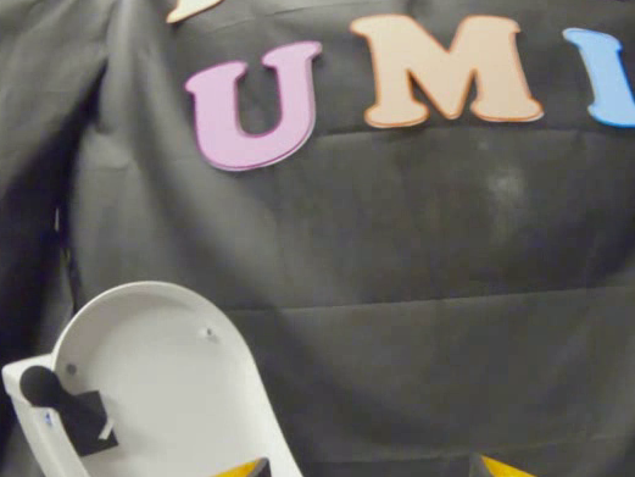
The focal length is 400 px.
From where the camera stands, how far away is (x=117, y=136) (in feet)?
2.927

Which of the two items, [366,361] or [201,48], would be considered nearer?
[366,361]

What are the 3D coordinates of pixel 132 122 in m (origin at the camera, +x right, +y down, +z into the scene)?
(-0.465, -0.348, 0.886)

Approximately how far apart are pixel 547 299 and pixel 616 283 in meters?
0.167

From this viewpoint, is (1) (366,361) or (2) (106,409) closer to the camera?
(2) (106,409)

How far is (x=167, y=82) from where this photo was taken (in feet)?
2.884

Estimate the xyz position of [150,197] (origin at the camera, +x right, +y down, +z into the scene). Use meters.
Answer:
(-0.380, -0.121, 0.855)

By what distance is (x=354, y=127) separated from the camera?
0.743 metres

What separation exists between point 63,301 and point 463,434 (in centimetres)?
92.3

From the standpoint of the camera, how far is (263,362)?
75.4 cm

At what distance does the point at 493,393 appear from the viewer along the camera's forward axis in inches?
26.00

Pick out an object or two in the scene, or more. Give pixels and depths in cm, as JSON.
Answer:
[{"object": "black cloth wall", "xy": [469, 283], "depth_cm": 70.3}, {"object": "toilet lid", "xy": [172, 395], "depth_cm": 48.2}]

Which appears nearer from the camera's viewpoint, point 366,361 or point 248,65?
point 366,361

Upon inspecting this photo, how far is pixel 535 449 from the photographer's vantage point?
2.002 feet

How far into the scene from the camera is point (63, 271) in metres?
0.797

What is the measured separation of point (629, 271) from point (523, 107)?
0.442 metres

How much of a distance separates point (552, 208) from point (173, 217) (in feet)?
2.532

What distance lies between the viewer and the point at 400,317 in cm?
72.0
